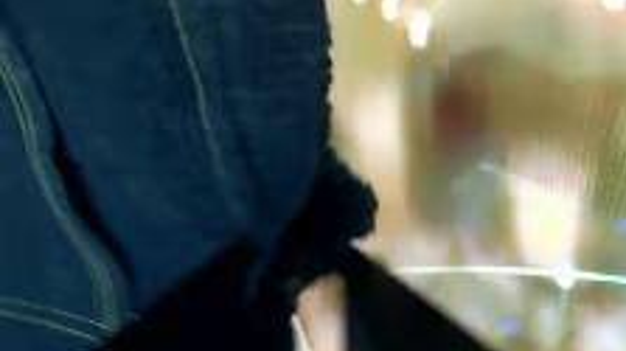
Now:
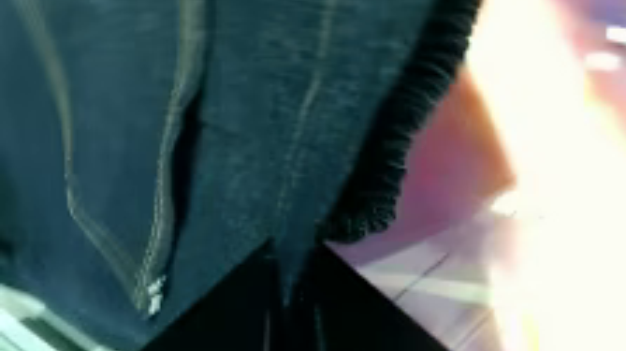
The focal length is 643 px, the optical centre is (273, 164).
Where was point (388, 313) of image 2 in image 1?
on the gripper
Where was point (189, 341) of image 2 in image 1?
on the gripper
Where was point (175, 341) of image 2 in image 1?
on the gripper
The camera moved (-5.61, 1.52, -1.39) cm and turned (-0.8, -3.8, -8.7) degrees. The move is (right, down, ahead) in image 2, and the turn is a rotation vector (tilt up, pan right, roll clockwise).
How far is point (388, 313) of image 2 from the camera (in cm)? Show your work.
Same point in image 1: it moves with the camera, so can't triangulate
Depth ≈ 12.1 cm
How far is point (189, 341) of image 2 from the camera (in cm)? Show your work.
Same point in image 1: it moves with the camera, so can't triangulate
Depth ≈ 11.0 cm
